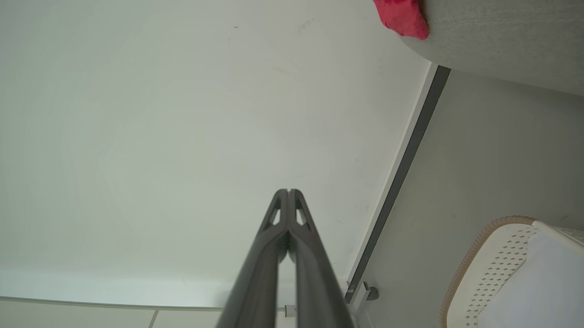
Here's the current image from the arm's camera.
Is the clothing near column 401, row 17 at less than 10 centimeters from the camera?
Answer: Nope.
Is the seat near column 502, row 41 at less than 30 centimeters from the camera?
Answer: Yep.
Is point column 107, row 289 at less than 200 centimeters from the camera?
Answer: Yep.
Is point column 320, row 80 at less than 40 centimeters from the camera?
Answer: Nope.
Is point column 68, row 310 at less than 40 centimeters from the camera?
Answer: Nope.
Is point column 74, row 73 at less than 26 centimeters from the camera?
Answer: Nope.
